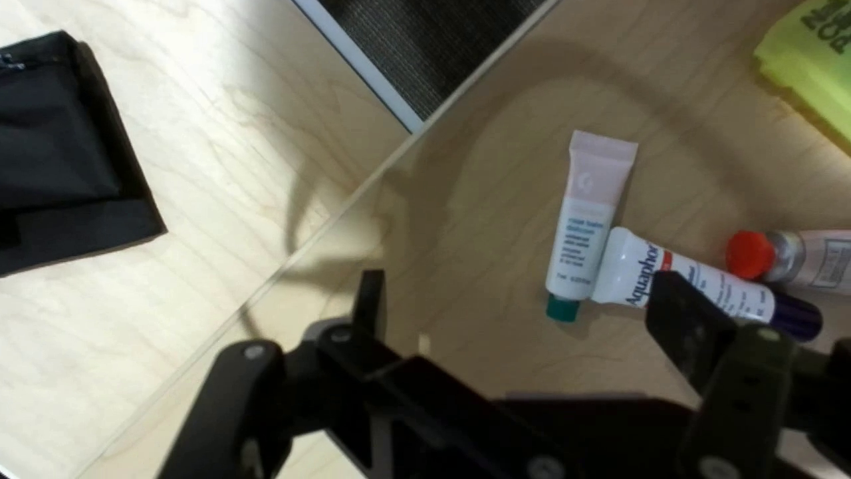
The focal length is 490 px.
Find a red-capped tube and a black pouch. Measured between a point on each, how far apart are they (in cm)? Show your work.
Red-capped tube: pixel (791, 256), depth ~ 17.1 cm
Black pouch: pixel (60, 147), depth ~ 23.0 cm
Difference across the image ~ 30.4 cm
Depth difference = 23.0 - 17.1 = 5.9 cm
Distance = sqrt(difference across the image**2 + depth difference**2) = sqrt(30.4**2 + 5.9**2) = 31.0 cm
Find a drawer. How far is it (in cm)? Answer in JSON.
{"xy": [227, 153], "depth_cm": 25.3}
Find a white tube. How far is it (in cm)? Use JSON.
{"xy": [588, 219], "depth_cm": 17.8}
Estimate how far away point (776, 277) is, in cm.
17.4
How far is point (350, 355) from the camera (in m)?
0.107
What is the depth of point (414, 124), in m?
0.249
